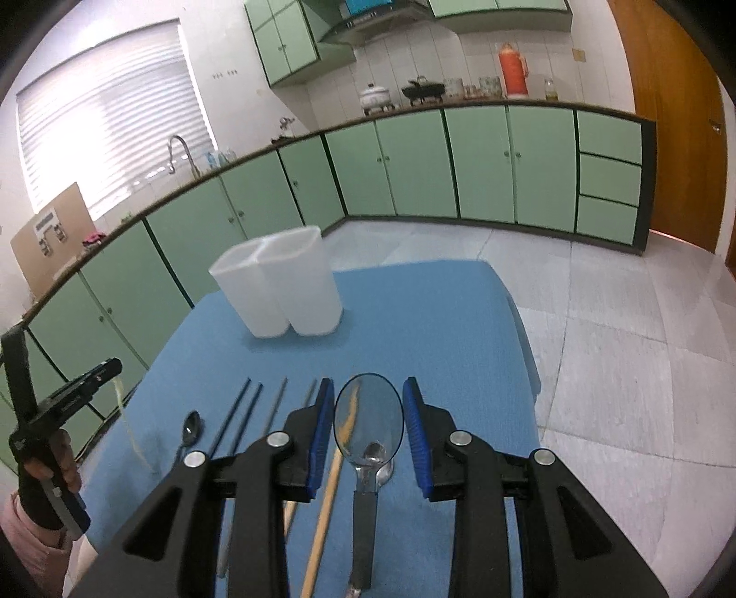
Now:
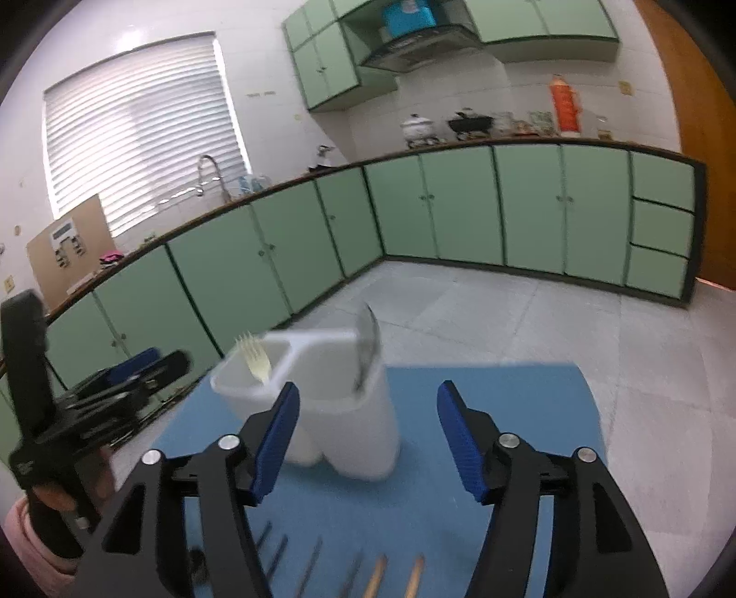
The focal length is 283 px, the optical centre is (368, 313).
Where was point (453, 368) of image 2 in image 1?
[383, 266]
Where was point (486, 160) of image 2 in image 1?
[438, 123]
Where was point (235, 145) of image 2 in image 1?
[202, 124]
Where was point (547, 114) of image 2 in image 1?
[495, 79]
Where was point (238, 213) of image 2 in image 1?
[209, 185]
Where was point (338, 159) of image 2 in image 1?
[299, 129]
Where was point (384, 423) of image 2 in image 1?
[323, 276]
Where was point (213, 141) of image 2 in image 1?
[181, 122]
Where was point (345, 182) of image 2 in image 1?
[307, 150]
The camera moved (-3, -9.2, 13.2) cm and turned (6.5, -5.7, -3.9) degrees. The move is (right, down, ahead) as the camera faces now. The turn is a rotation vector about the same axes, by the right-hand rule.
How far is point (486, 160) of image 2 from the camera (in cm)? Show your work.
Same point in image 1: (438, 123)
Lens distortion: too large to triangulate
Estimated depth ≈ 125.9 cm
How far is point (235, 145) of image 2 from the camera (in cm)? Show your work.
Same point in image 1: (202, 124)
Lens distortion: too large to triangulate
Estimated depth ≈ 164.3 cm
